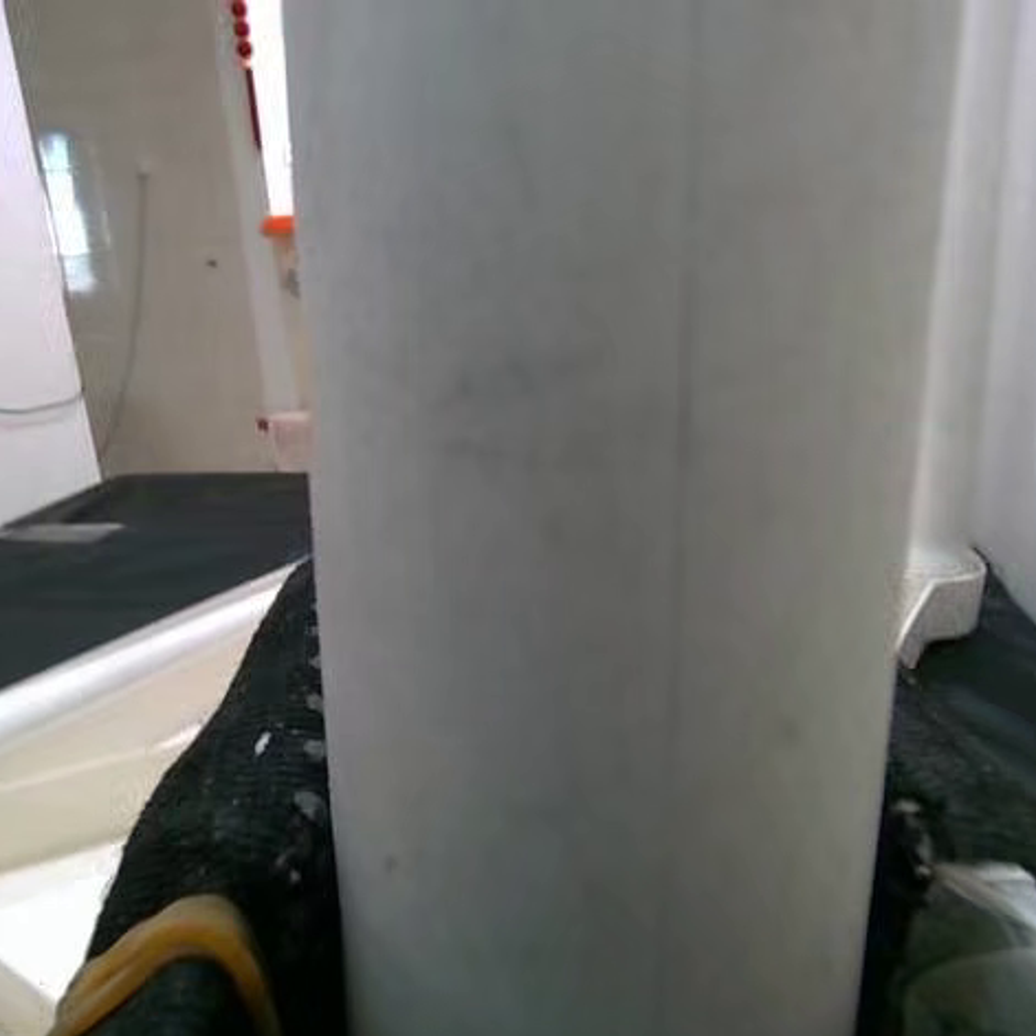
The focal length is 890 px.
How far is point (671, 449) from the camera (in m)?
0.054
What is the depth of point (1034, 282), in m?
0.442
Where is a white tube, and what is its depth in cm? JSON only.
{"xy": [621, 240], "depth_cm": 5.1}
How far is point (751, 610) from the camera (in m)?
0.057
